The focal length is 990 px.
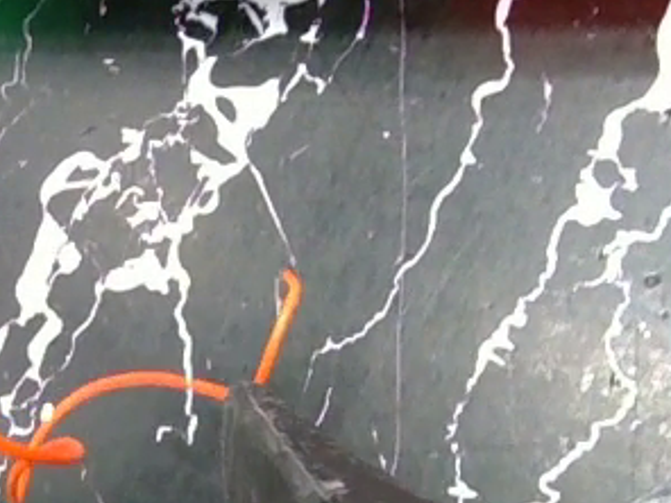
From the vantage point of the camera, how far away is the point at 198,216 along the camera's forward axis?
0.850 feet

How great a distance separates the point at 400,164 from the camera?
0.248 metres

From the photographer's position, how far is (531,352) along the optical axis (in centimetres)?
22.7

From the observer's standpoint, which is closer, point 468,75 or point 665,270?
point 665,270

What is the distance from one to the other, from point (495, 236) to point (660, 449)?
5.6 cm

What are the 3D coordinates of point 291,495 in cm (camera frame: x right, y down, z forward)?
(-0.5, 2.5, 10.0)

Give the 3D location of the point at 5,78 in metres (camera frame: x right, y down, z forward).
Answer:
(-0.101, -0.054, 0.293)

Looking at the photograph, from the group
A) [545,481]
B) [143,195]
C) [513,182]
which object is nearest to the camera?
[545,481]

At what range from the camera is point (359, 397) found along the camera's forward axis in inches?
9.21

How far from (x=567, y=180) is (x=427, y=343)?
47mm

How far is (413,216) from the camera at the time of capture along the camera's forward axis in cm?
24.3

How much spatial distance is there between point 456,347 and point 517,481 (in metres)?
0.031

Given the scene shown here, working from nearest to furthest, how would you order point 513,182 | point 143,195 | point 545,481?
point 545,481 → point 513,182 → point 143,195

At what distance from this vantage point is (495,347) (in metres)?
0.230

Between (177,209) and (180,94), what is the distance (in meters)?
0.034

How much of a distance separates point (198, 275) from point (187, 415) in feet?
0.120

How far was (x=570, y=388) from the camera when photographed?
0.223 meters

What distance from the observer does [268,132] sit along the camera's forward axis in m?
0.261

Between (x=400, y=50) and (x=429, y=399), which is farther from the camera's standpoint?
(x=400, y=50)

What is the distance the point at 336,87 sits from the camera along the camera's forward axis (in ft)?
0.849

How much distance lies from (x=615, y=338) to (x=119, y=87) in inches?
5.75

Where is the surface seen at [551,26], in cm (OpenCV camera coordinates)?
(4.8, -5.2, 24.8)

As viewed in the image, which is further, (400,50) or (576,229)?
(400,50)
